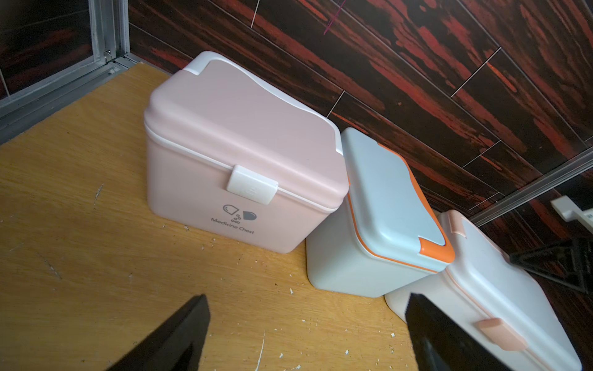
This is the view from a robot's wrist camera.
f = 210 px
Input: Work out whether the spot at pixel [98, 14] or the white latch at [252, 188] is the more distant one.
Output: the spot at pixel [98, 14]
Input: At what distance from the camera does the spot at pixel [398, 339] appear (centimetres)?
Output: about 34.2 cm
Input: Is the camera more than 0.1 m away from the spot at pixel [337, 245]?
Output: yes
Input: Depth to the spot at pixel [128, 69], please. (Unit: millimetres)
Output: about 407 mm
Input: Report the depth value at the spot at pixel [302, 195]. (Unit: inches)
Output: about 8.9 in
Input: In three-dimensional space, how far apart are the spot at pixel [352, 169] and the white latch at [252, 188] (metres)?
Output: about 0.148 m
